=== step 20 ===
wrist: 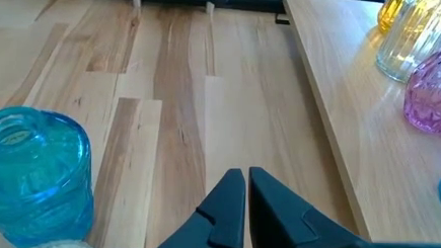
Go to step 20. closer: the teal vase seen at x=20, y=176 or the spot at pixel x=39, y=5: The teal vase seen at x=20, y=176.
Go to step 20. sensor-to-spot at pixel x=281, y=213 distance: 2.8 in.
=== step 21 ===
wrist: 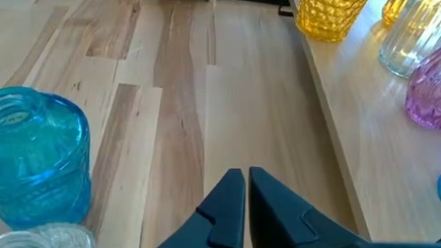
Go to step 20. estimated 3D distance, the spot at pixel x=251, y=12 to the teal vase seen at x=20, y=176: 16.7 in.
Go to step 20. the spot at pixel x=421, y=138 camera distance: 11.1 in.
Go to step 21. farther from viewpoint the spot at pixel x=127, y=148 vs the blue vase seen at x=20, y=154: The spot at pixel x=127, y=148.
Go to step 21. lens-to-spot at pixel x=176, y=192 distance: 10.1 in.
